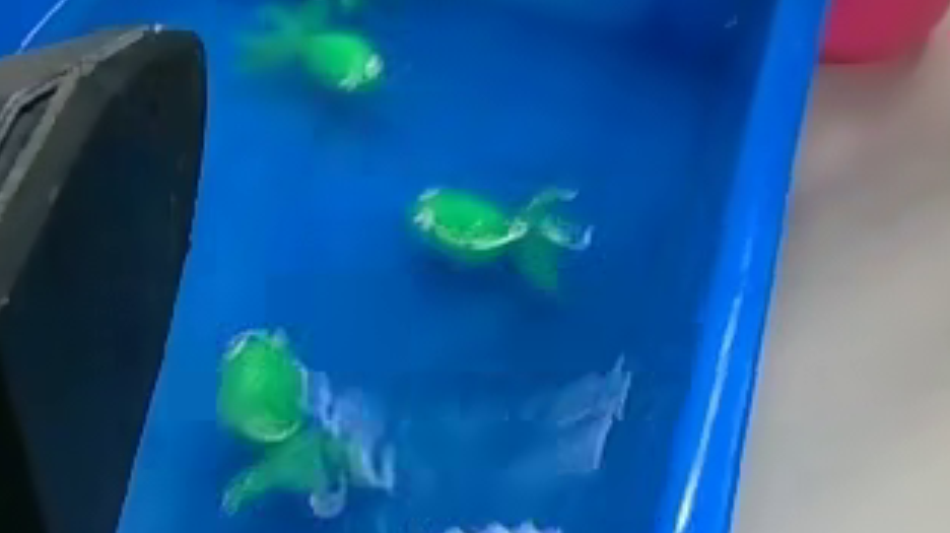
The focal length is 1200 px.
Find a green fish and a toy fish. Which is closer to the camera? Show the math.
Green fish: at (464, 226), depth ~ 26.0 cm
Toy fish: at (336, 59), depth ~ 29.7 cm
Compare the depths: 26.0 < 29.7
Answer: green fish
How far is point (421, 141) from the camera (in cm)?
28.7
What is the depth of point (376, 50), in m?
0.31
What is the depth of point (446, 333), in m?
0.25
